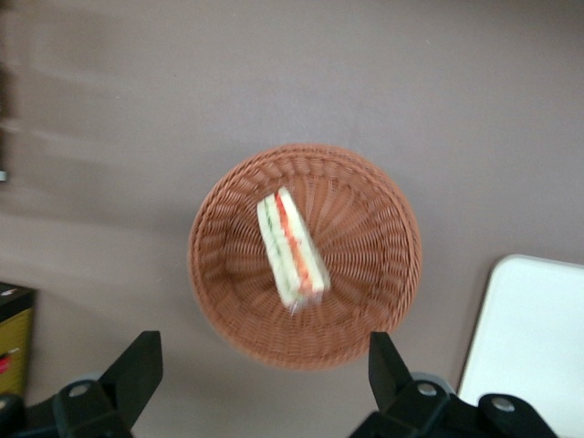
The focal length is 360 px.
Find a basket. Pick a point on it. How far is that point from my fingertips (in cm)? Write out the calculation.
Where the fingertips would meet: pixel (268, 337), depth ≈ 16.3 cm
Basket: pixel (358, 214), depth ≈ 47.3 cm
Forward = object depth - fingertip depth = 47.3 - 16.3 = 31.0 cm
Right of the fingertips ≈ 9.7 cm
Down from the fingertips ≈ -6.4 cm
Straight-line distance = sqrt(forward^2 + right^2 + down^2) = sqrt(31.0^2 + 9.7^2 + (-6.4)^2) = 33.1 cm
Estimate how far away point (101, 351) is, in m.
0.519
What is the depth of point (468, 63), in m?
0.458
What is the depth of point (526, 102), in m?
0.465
